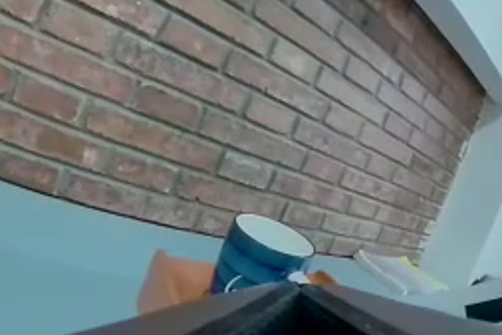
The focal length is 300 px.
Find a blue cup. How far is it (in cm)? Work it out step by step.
Location: (260, 252)
Endpoints: (223, 249), (293, 273)
Span in pixels = √((293 − 223)² + (273 − 249)²) = 74 px
Actual span ≈ 5.6 cm
Depth = focal length × actual span ÷ span in pixels = 300 × 5.6 ÷ 74 = 22.7 cm
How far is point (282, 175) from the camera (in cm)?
61.0
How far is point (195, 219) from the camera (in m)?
0.533
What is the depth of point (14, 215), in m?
0.308
